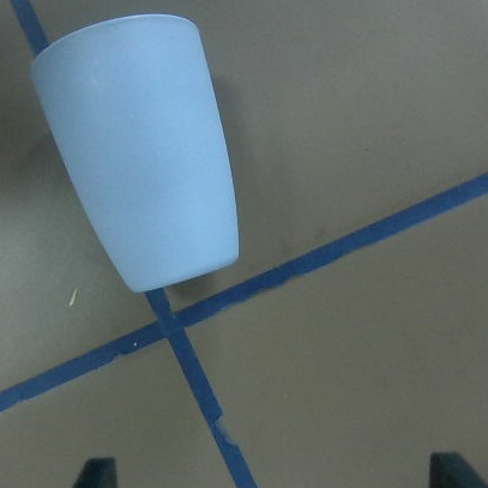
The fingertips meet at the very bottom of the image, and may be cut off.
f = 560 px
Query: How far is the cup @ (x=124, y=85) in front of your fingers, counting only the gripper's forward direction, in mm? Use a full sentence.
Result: In the gripper's forward direction, the gap from the tips to the cup @ (x=124, y=85) measures 71 mm.
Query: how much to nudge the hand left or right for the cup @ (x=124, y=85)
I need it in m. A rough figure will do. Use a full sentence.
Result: To line the gripper up with the cup @ (x=124, y=85), it needs to move 0.05 m left.
